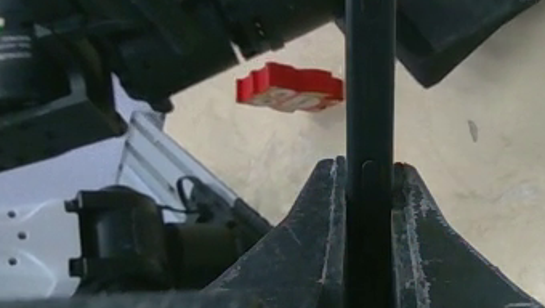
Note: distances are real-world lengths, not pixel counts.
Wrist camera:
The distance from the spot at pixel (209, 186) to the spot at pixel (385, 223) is 22.8 inches.
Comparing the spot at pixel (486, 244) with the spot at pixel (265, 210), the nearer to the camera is the spot at pixel (486, 244).
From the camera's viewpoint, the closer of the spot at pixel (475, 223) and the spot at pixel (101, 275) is the spot at pixel (475, 223).
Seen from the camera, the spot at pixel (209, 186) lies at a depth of 26.9 inches.
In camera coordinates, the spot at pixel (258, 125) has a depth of 24.7 inches.
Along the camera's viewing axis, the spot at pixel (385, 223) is 4.3 inches out.
